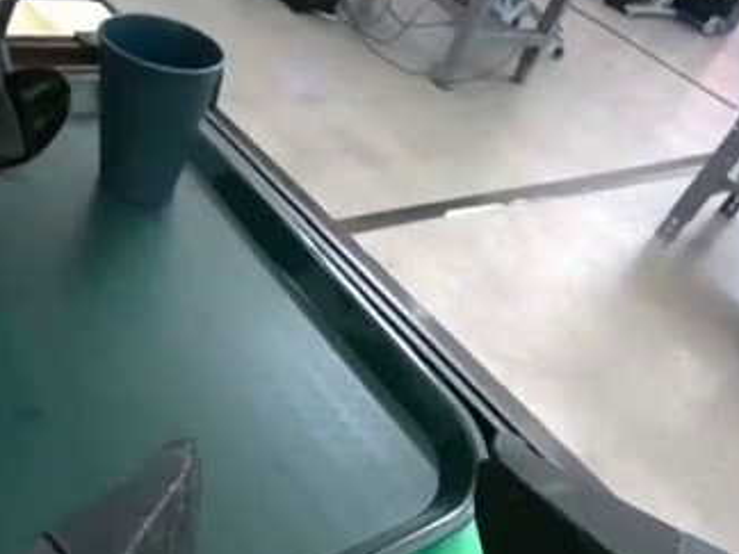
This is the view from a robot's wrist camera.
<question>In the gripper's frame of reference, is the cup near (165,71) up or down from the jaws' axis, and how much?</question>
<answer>Up 60 mm</answer>
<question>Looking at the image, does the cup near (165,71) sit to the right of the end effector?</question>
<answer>No</answer>
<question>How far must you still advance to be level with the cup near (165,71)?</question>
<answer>390 mm</answer>
